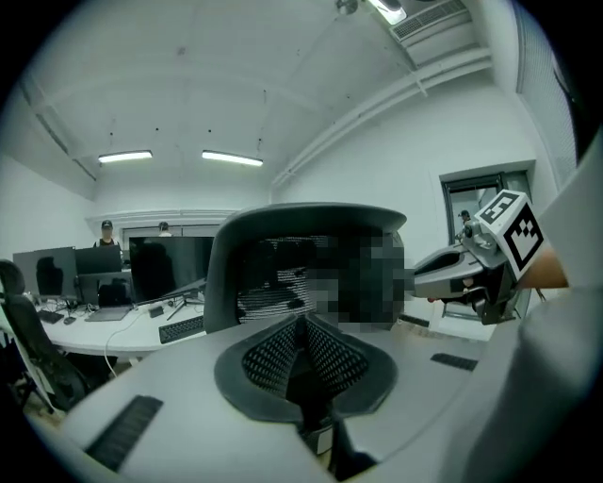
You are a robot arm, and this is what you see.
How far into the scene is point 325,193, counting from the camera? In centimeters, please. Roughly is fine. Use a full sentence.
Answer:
Relative to the camera, point 325,193 sits at a depth of 278 centimeters.
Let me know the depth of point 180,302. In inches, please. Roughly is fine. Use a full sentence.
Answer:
From where the picture was taken, point 180,302 is about 31 inches away.
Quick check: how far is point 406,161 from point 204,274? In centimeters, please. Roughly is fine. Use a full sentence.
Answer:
A string stretched from point 406,161 to point 204,274 would measure 254 centimeters.
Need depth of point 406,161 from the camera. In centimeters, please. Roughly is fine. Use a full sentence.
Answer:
The range from the camera to point 406,161 is 150 centimeters.
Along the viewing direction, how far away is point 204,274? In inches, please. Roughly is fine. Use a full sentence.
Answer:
Point 204,274 is at a depth of 35 inches.
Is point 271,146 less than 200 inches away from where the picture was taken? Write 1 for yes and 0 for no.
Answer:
1
